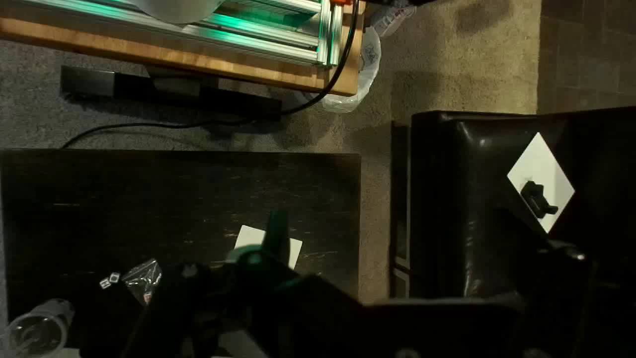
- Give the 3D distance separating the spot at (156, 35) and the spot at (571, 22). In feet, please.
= 7
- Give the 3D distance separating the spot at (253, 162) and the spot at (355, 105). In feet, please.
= 2
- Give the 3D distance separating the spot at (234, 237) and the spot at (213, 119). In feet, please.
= 2
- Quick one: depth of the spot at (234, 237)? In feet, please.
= 3
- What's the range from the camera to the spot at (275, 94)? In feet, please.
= 5
